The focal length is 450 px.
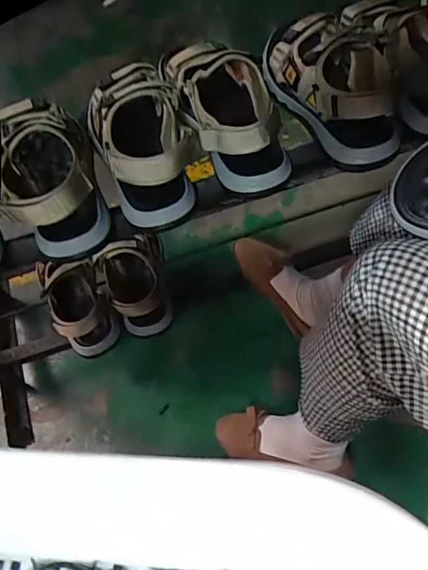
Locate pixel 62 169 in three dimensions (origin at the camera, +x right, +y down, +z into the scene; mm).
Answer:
(-193, -148, 570)

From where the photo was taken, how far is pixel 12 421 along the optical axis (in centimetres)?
83.1

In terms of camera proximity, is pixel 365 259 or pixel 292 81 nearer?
pixel 365 259

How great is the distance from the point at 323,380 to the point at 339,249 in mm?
408

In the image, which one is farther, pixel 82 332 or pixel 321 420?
pixel 82 332

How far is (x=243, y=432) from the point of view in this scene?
757 millimetres

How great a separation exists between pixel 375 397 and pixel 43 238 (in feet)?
1.321

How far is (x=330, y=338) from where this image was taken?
472 mm

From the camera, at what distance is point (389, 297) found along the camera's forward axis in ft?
1.280

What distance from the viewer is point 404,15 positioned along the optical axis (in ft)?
1.776

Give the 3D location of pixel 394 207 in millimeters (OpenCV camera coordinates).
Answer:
(164, -71, 403)

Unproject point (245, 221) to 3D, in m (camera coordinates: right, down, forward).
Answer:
(0.071, -0.144, 1.007)

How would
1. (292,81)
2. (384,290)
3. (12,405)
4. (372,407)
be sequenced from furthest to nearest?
(12,405)
(292,81)
(372,407)
(384,290)

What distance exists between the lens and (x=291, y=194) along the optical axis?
0.954 metres

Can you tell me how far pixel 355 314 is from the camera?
0.429m

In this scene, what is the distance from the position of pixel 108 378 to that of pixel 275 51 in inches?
25.73

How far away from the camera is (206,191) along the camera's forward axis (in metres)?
0.610

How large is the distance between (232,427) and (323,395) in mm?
296

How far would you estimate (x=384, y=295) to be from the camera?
39.5cm

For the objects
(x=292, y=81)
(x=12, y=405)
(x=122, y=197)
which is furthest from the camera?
(x=12, y=405)

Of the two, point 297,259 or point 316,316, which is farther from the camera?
point 297,259

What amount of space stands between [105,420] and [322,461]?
0.424 metres

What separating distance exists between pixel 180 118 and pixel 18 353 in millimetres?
494
